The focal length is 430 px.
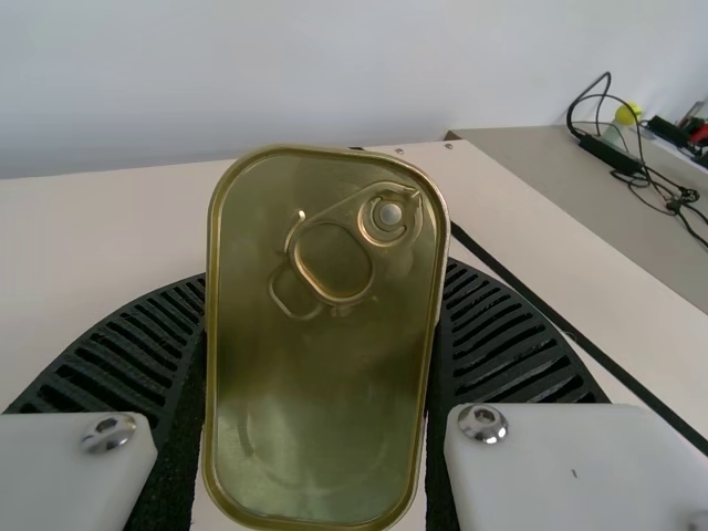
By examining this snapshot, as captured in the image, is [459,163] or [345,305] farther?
[459,163]

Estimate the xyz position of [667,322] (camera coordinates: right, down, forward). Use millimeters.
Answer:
(423, 86, 577)

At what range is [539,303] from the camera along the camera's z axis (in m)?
0.50

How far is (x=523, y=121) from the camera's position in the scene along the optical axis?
1.04m

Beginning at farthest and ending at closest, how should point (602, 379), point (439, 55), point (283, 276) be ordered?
point (439, 55)
point (602, 379)
point (283, 276)

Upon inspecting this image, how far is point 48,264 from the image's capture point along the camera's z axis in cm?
31.3

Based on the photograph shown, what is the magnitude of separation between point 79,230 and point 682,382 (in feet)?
2.08

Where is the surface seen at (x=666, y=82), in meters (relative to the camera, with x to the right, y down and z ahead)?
(1.030, -0.581, 1.408)

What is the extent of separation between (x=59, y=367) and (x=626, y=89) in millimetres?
1556

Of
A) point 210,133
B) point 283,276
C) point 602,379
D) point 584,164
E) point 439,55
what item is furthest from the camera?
point 584,164

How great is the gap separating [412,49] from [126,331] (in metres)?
0.65

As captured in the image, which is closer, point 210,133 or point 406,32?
point 210,133

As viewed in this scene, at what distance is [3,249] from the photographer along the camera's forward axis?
1.017 feet

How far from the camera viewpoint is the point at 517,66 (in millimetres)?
858

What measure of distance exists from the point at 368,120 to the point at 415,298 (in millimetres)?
627

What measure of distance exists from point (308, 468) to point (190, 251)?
30.2cm

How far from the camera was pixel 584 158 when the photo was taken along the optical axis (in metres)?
1.05

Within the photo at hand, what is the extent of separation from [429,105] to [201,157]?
428 millimetres

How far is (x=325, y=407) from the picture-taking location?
0.10 metres

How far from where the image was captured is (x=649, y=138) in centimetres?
145.2

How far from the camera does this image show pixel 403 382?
0.10m

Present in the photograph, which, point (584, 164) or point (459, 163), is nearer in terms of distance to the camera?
point (459, 163)

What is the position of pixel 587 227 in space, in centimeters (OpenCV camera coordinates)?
(40.5, -5.4, 74.2)
